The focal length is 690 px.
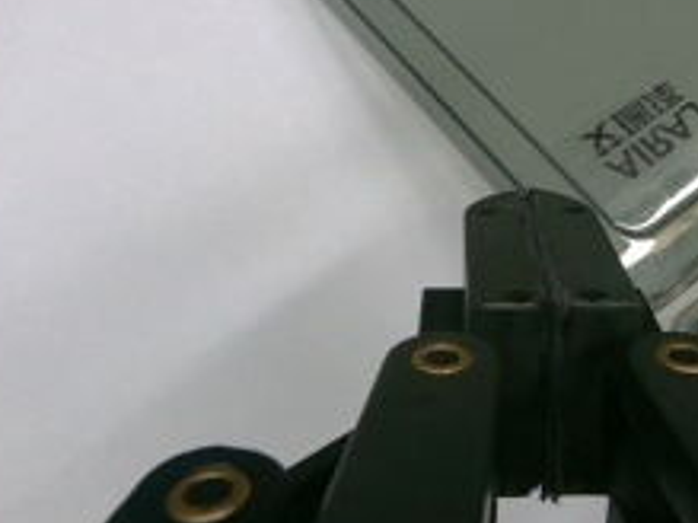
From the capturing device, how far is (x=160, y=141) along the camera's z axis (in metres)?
0.17

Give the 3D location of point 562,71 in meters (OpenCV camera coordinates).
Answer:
(0.052, -0.046, 0.162)

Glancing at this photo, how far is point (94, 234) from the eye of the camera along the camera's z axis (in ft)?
0.55

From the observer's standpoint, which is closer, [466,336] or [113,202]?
[466,336]

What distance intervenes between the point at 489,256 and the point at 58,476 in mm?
105

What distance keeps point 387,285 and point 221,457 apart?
0.09 metres

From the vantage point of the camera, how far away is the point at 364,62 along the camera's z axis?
0.18m

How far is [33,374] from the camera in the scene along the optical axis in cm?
15.9

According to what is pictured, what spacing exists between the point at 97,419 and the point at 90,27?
9.7 centimetres

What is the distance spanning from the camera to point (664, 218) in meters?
0.14

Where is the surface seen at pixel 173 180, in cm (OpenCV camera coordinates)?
(-3.9, -1.9, 17.1)

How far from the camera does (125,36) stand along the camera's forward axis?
185 millimetres

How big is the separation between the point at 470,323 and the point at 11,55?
5.94 inches

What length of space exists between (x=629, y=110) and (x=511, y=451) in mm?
94

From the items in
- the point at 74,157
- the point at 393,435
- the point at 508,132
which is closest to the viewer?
the point at 393,435

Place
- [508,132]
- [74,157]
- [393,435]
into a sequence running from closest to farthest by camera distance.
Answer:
[393,435], [508,132], [74,157]

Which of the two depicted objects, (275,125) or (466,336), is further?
(275,125)

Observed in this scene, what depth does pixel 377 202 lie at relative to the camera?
163 millimetres

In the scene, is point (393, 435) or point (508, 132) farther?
point (508, 132)

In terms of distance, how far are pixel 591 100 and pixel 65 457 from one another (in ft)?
0.45

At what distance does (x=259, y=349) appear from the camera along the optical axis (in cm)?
15.5

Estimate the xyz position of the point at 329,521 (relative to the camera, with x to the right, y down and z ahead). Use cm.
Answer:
(-0.1, 2.1, 5.6)

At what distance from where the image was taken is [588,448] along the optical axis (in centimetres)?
8.4
